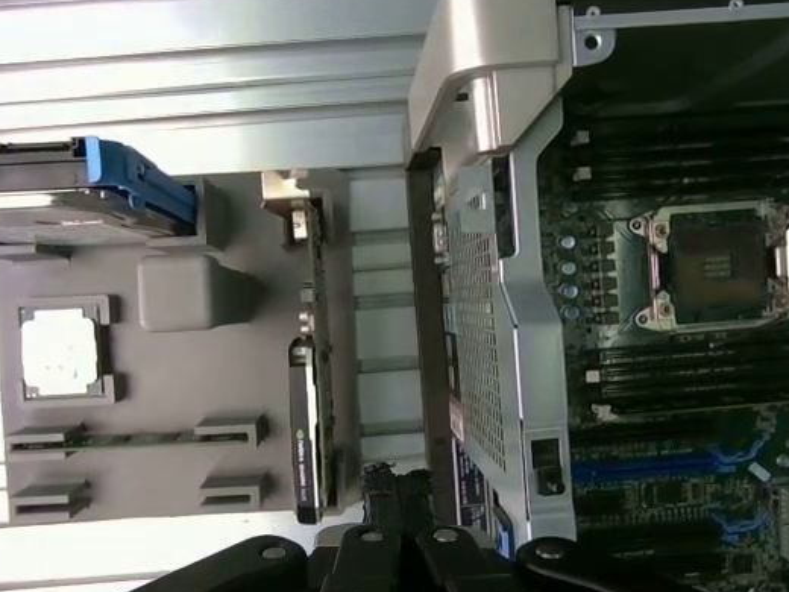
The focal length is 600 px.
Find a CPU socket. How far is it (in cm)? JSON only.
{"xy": [716, 257], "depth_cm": 35.4}
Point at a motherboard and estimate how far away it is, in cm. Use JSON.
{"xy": [695, 229], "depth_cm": 35.4}
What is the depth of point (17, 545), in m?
0.38
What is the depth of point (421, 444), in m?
0.38
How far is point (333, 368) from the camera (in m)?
0.36
